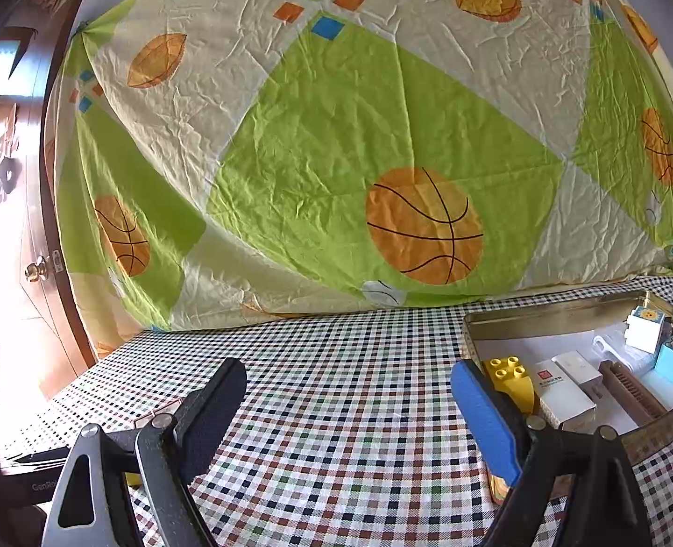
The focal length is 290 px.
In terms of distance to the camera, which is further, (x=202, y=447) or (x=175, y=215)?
(x=175, y=215)

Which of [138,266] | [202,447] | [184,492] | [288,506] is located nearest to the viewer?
[184,492]

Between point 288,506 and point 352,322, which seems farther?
point 352,322

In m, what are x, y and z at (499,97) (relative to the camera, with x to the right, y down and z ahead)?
(0.220, -0.244, 0.291)

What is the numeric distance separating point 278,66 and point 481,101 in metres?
0.280

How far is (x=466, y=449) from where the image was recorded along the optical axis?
0.169 metres

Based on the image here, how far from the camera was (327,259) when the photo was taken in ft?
1.285

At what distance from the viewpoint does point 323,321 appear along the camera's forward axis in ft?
1.428

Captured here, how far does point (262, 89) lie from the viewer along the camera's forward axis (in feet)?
1.075

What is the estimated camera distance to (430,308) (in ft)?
1.377

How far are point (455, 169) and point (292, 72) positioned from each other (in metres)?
0.255

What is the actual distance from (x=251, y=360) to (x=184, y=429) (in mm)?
311

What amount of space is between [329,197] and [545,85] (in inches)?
14.81

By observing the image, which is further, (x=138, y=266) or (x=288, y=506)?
(x=138, y=266)

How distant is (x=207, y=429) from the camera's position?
2.85 inches

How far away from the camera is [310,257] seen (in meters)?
0.397

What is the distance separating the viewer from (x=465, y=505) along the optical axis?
12.2 cm

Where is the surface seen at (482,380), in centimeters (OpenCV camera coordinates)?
(5.2, 3.8, 8.8)

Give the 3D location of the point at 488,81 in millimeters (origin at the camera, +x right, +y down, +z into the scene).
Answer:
(204, -266, 288)

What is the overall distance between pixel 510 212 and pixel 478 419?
341 mm

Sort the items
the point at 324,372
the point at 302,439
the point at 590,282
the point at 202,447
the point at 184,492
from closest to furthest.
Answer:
the point at 184,492 < the point at 202,447 < the point at 302,439 < the point at 324,372 < the point at 590,282

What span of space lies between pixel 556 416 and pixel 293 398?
0.780ft

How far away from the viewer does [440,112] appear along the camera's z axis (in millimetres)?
311
